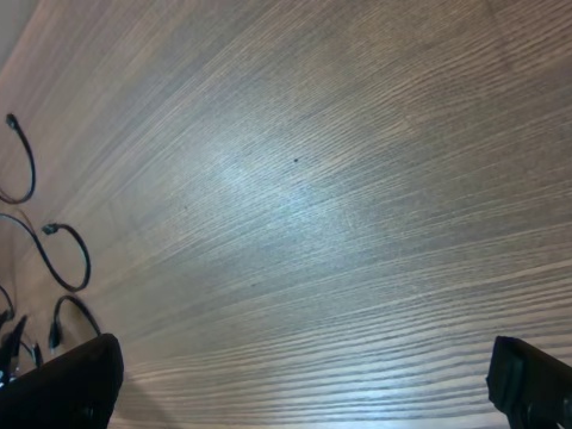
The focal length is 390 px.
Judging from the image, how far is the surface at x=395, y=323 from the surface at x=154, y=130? around 0.329 m
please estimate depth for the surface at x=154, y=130 around 0.446 m
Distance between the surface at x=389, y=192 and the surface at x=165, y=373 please around 0.405 m
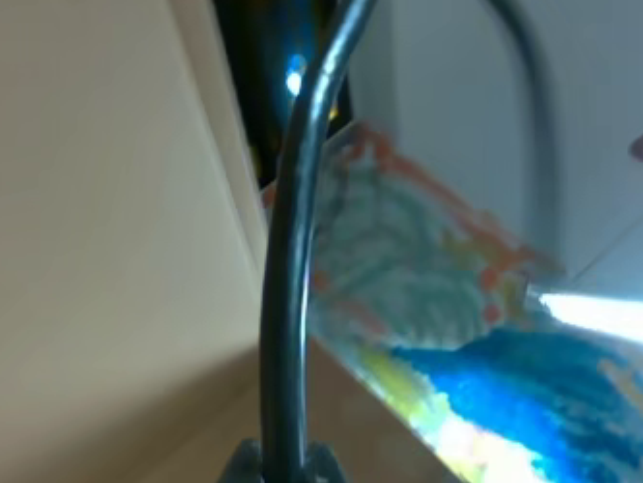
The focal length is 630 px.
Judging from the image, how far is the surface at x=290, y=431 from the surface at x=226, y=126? around 0.534 m
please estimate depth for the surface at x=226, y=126 around 0.596 m
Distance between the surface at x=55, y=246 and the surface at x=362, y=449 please around 0.604 m
